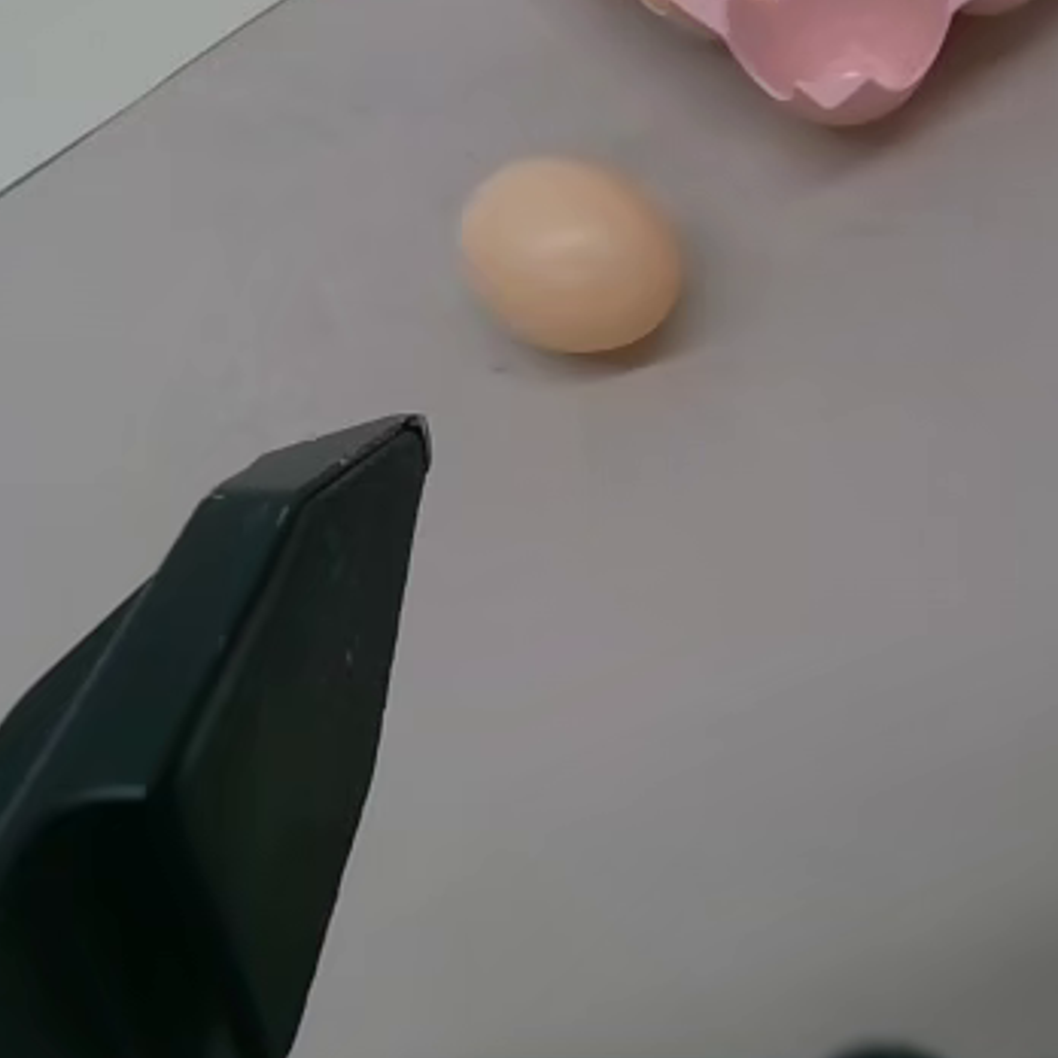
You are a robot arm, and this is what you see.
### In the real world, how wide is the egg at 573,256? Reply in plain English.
Probably around 0.046 m.

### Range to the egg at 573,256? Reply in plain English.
Somewhere near 0.236 m.

